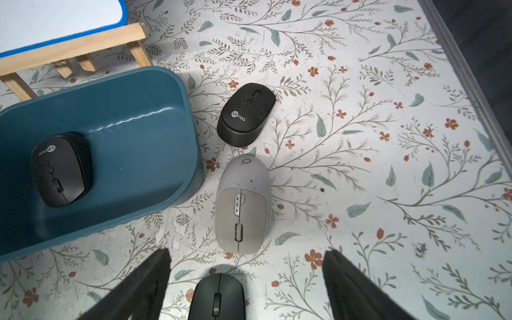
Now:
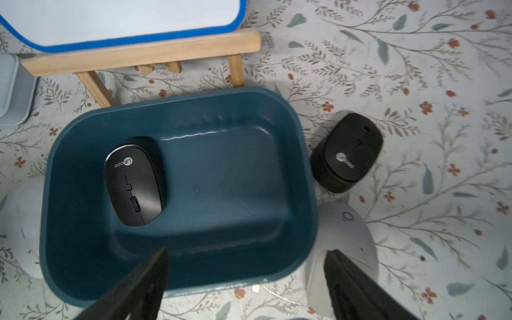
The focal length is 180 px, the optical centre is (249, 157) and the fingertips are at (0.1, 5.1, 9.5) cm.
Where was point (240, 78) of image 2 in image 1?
[145, 65]
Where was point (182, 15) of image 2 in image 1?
[78, 19]
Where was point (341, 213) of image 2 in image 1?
[241, 160]
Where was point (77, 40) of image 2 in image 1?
out of view
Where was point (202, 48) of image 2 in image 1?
[98, 41]
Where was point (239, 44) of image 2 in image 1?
[127, 33]
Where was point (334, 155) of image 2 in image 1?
[229, 113]
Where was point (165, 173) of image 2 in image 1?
[91, 159]
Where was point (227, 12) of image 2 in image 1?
[113, 11]
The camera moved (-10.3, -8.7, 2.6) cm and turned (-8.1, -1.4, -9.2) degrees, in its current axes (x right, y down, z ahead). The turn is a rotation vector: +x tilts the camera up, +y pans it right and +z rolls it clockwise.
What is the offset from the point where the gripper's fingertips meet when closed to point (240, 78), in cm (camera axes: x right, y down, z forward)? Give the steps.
Match in image 1: (145, 65)
Lens distortion: small
Corrected for the turn = (145, 65) rotated by (8.1, 1.4, 9.2) degrees = (161, 15)
Shift in x = 161 - 240 = -79 px
Pixels from centre = 161 - 249 = -88 px
Depth = (focal length * move right - pixels from centre * move ahead) / shift = (180 * (-10.3) - (-88) * 2.6) / (-79) = (-1854 - (-228.8)) / (-79) = -1625.2 / (-79) = 20.6 cm
Right of the camera ≈ -1.0 cm
Down from the camera ≈ -8.4 cm
From the fingertips = (right, down, depth) - fingertips = (-1.0, -8.4, 20.6) - (0.1, 5.1, 9.5) = (-1.1, -13.5, 11.1) cm
Between the fingers? no
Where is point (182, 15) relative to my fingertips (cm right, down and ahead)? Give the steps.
Match in image 1: (78, 19)
Lens distortion: small
Corrected for the turn = (78, 19) rotated by (8.1, 1.4, 9.2) degrees = (92, -53)
Shift in x = 92 - 182 = -90 px
Pixels from centre = 92 - 249 = -157 px
Depth = (focal length * move right - pixels from centre * move ahead) / shift = (180 * (-10.3) - (-157) * 2.6) / (-90) = (-1854 - (-408.2)) / (-90) = -1445.8 / (-90) = 16.1 cm
Right of the camera ≈ -6.0 cm
Down from the camera ≈ -11.9 cm
From the fingertips = (right, down, depth) - fingertips = (-6.0, -11.9, 16.1) - (0.1, 5.1, 9.5) = (-6.1, -17.0, 6.6) cm
Between the fingers? no
